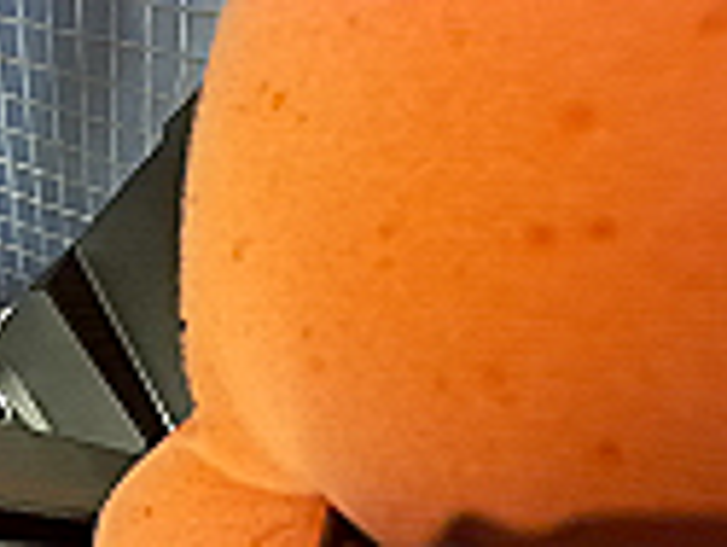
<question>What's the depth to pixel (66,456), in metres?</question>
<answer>Around 0.26 m.</answer>
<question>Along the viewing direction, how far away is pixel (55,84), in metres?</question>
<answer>0.66 m or so.</answer>
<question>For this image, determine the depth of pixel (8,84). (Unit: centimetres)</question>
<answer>About 68 cm from the camera.</answer>
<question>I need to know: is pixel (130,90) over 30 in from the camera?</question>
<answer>no</answer>
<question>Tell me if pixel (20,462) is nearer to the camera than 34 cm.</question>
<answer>yes</answer>
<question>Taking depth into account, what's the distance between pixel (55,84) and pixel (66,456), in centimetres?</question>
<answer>Roughly 60 cm.</answer>
